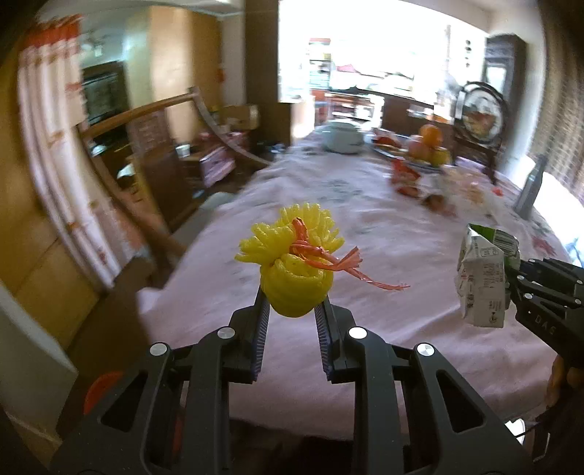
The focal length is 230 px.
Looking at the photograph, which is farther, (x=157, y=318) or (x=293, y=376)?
(x=157, y=318)

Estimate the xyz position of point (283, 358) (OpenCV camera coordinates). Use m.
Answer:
(-0.009, 0.112, 0.180)

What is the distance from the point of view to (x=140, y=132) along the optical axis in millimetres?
552

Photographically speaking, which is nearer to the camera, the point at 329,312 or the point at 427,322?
the point at 329,312

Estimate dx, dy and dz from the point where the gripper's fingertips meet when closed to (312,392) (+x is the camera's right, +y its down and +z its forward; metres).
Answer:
(0.017, 0.101, 0.027)

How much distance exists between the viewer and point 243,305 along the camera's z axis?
0.224 m

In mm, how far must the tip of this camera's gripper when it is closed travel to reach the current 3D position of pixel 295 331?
96

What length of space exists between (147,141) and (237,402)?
2.511 ft

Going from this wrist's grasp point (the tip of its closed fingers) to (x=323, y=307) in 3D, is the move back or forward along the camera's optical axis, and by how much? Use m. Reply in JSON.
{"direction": "back", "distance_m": 0.036}

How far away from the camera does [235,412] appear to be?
144mm

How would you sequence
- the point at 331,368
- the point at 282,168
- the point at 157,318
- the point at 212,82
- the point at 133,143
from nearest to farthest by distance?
the point at 331,368, the point at 157,318, the point at 282,168, the point at 133,143, the point at 212,82

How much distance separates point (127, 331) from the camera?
932 mm

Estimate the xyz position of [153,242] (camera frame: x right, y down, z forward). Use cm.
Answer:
(-35.7, 2.2, 49.7)

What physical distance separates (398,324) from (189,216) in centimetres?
83.7

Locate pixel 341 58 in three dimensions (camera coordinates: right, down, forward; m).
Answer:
(1.046, -3.784, 3.700)

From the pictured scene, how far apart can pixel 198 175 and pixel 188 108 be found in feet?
2.574

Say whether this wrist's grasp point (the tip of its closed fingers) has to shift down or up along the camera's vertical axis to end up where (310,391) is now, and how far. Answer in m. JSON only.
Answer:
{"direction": "down", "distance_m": 0.101}

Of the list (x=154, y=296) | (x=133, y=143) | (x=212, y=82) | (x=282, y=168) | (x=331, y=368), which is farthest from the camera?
(x=212, y=82)

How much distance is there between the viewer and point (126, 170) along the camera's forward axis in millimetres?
2227

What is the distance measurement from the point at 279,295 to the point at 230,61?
2726 millimetres

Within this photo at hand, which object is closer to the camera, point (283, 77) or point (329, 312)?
point (329, 312)

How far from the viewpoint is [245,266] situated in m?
0.266

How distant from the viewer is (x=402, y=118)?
115.3 centimetres

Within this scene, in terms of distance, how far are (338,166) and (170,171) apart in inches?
23.42

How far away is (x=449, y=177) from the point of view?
14.85 inches

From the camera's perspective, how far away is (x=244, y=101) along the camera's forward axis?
2181mm

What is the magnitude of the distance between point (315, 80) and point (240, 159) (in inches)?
180.77
